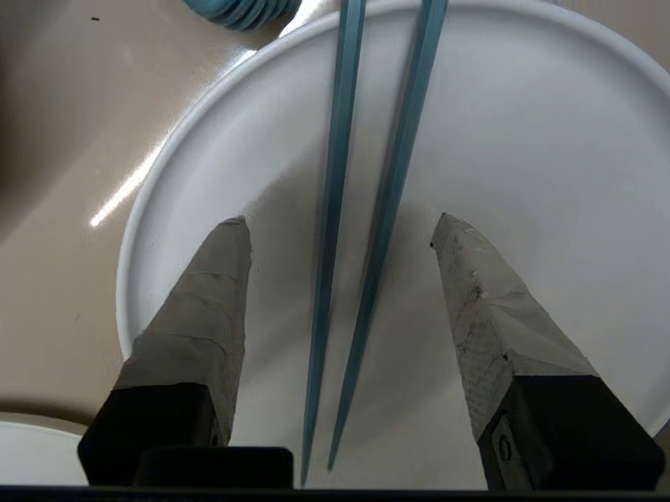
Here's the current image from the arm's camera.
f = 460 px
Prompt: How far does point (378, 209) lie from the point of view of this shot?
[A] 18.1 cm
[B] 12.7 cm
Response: A

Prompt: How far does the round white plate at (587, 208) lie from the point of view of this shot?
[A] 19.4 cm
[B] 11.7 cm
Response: A

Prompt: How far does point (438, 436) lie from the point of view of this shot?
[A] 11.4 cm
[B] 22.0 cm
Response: B

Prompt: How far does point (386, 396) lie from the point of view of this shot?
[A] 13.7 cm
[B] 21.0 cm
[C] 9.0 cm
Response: B

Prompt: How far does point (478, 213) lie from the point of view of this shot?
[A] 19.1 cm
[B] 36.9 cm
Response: A

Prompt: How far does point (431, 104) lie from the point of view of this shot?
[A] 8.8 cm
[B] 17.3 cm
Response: B

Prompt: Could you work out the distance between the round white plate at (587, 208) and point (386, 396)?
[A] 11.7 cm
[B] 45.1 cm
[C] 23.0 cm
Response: A

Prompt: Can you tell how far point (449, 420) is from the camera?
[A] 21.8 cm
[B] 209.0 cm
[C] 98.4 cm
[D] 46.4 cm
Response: A

